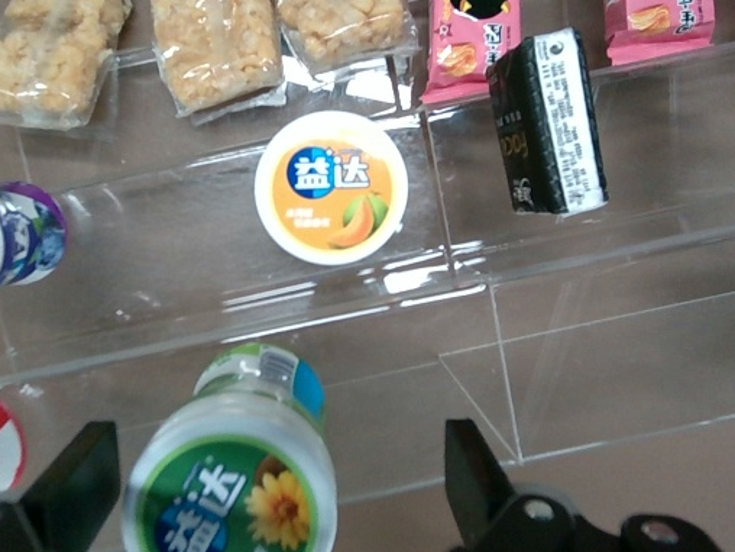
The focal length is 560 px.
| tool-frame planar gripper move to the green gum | left by 0.012 m, then down by 0.008 m |
